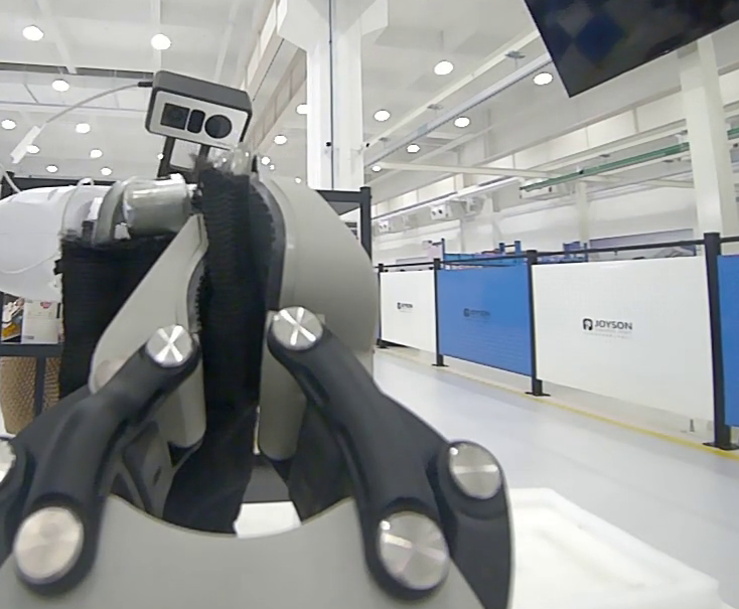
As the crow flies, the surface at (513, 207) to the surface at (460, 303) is 1.8 m.
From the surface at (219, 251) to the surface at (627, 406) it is 4.1 m.
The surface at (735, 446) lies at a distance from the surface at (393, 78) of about 4.6 m.
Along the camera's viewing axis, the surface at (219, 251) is 0.1 m out.
